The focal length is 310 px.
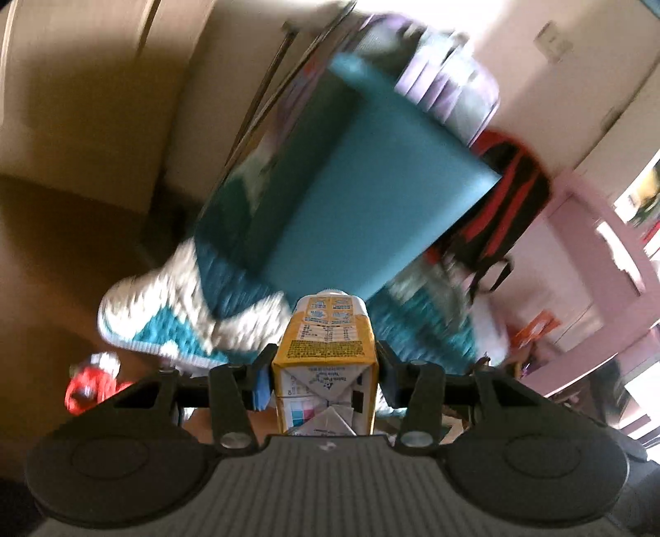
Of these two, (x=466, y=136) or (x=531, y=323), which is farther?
(x=531, y=323)

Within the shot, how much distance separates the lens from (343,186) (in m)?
0.288

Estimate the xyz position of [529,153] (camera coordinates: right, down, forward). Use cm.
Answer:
(48.2, -28.7, 57.3)

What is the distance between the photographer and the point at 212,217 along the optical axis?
45.1 cm

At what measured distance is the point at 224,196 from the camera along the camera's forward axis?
49.2 cm

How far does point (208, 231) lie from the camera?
0.429m

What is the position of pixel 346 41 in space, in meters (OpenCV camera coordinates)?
(0.032, -0.376, 0.395)

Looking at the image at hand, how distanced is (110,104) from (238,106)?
341mm

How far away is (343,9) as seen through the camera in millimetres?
476

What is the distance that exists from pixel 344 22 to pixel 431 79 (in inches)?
10.93

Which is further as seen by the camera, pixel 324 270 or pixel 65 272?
pixel 65 272

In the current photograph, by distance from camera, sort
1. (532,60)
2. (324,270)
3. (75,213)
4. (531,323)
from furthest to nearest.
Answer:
1. (531,323)
2. (75,213)
3. (532,60)
4. (324,270)

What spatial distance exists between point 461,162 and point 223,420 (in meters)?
0.271

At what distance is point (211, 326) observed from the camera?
0.402 m

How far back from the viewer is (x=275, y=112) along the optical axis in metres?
0.597

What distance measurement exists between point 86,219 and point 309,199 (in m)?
0.805

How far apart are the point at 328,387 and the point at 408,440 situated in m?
0.061

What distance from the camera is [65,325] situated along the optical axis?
1.706ft

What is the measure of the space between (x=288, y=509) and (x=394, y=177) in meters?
0.273

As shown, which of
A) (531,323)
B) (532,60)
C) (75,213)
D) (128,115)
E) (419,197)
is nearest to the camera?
(419,197)

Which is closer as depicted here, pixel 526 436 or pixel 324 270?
pixel 526 436

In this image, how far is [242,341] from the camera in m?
0.409

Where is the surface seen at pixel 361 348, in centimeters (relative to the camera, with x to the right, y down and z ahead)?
(1.4, 3.0, 12.3)
